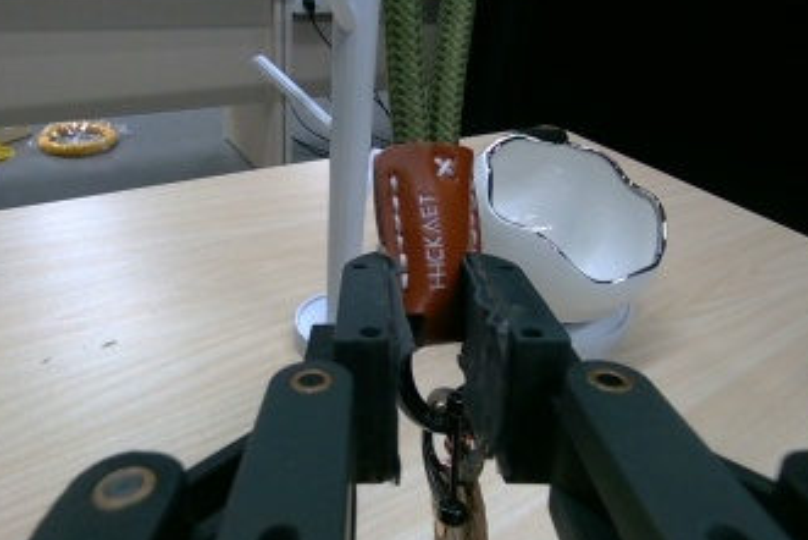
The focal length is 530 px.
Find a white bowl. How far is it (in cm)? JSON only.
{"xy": [569, 221], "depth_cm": 39.3}
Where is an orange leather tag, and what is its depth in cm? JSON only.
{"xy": [425, 216], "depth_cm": 10.8}
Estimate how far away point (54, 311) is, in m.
0.33
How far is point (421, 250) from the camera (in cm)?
10.7
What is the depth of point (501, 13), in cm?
137.9
